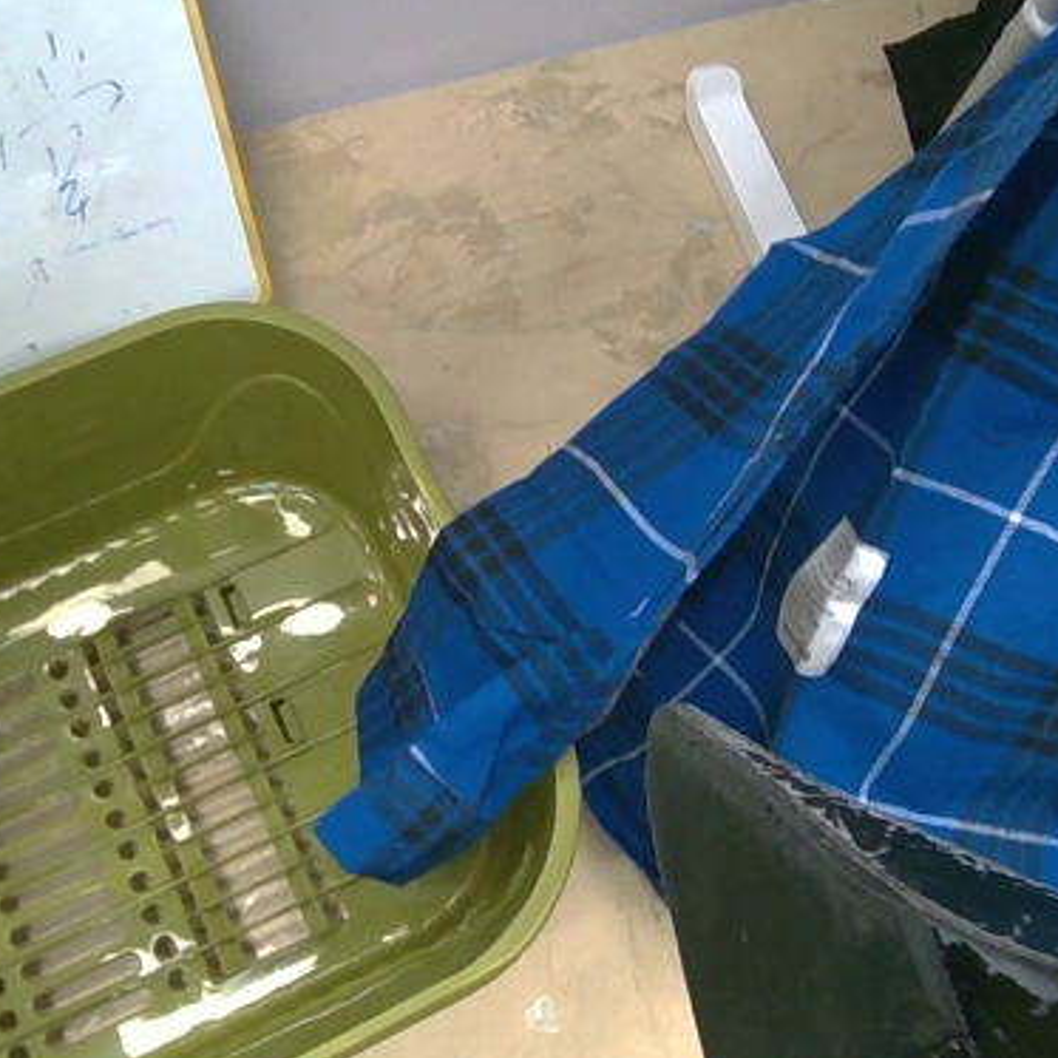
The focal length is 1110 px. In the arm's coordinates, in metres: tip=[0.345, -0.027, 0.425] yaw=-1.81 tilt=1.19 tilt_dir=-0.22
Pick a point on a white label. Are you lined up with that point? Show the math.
White label: at (838, 577)
Spot straight below the gripper: (380, 893)
Offset right in the picture ≈ 0.181 m
Offset up in the picture ≈ 0.109 m
Picture right, in the arm's axes = (cos(yaw), sin(yaw)) = (cos(-1.81), sin(-1.81)) = (-0.237, -0.972)
Picture up, in the arm's axes = (-sin(yaw), cos(yaw)) = (0.972, -0.237)
Move = offset right · picture right + offset up · picture up = 0.181 · (-0.237, -0.972) + 0.109 · (0.972, -0.237) = (0.063, -0.202) m
Target = tip + move = (0.345, -0.027) + (0.063, -0.202) = (0.408, -0.229) m
Length of the move = √(0.063² + (-0.202)²) = 0.212 m
Lined up (within 0.02 m)? 0.212 ≥ 0.02, so no
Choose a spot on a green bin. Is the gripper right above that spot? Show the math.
Green bin: at (146, 548)
Spot straight below the gripper: (380, 893)
Offset right in the picture ≈ -0.118 m
Offset up in the picture ≈ 0.168 m
Picture right, in the arm's axes = (cos(yaw), sin(yaw)) = (cos(-1.81), sin(-1.81)) = (-0.237, -0.972)
Picture up, in the arm's axes = (-sin(yaw), cos(yaw)) = (0.972, -0.237)
Move = offset right · picture right + offset up · picture up = -0.118 · (-0.237, -0.972) + 0.168 · (0.972, -0.237) = (0.191, 0.075) m
Target = tip + move = (0.345, -0.027) + (0.191, 0.075) = (0.536, 0.048) m
Length of the move = √(0.191² + 0.075²) = 0.205 m
Lined up (within 0.02 m)? 0.205 ≥ 0.02, so no
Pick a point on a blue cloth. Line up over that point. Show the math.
Blue cloth: at (1002, 370)
Spot straight below the gripper: (380, 893)
Offset right in the picture ≈ 0.228 m
Offset up in the picture ≈ 0.167 m
Picture right, in the arm's axes = (cos(yaw), sin(yaw)) = (cos(-1.81), sin(-1.81)) = (-0.237, -0.972)
Picture up, in the arm's axes = (-sin(yaw), cos(yaw)) = (0.972, -0.237)
Move = offset right · picture right + offset up · picture up = 0.228 · (-0.237, -0.972) + 0.167 · (0.972, -0.237) = (0.108, -0.261) m
Target = tip + move = (0.345, -0.027) + (0.108, -0.261) = (0.453, -0.288) m
Length of the move = √(0.108² + (-0.261)²) = 0.282 m
Lined up to begin with (within 0.02 m)? 0.282 ≥ 0.02, so no
